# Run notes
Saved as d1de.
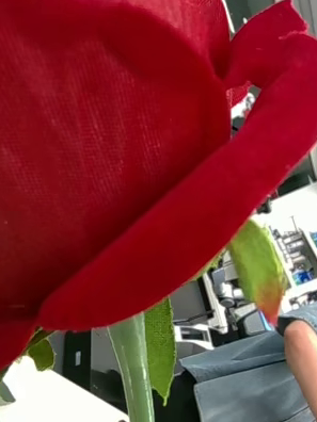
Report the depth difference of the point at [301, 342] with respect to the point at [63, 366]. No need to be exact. -3 feet
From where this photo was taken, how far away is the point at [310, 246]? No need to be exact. 20 feet
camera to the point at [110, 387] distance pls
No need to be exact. 7 feet
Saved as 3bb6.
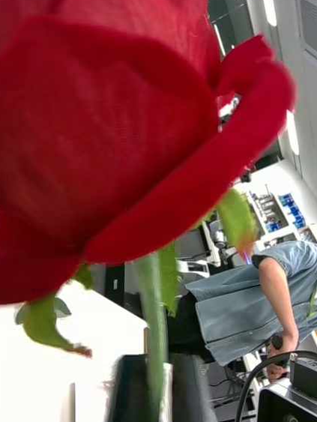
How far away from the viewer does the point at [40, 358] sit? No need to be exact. 2 feet
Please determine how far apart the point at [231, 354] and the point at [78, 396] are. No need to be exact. 3 feet
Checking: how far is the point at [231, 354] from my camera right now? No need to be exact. 4 feet
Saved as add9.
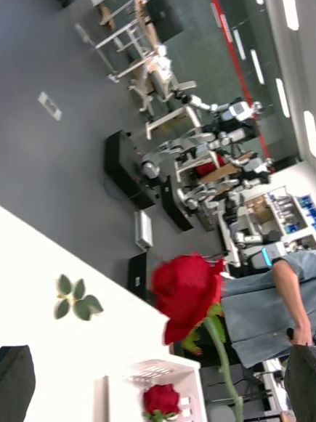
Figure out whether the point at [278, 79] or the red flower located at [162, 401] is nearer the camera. the red flower located at [162, 401]
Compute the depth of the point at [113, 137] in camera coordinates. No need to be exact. 10 feet
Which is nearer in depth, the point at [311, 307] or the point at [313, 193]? the point at [311, 307]
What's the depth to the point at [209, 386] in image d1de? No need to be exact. 4 feet
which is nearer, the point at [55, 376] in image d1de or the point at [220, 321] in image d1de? the point at [55, 376] in image d1de
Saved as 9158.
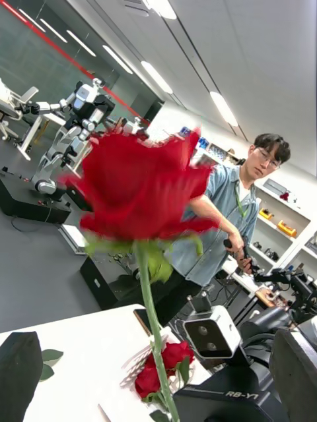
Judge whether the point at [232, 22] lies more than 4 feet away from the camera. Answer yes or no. yes
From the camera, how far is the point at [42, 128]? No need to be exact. 15 feet
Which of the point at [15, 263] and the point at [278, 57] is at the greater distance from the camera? the point at [278, 57]
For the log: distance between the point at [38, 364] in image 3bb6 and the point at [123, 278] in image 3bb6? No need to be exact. 6 feet
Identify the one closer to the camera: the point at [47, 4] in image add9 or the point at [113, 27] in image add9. the point at [47, 4] in image add9
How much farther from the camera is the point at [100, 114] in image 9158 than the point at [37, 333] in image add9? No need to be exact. 7 feet
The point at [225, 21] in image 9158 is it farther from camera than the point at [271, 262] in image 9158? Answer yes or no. no
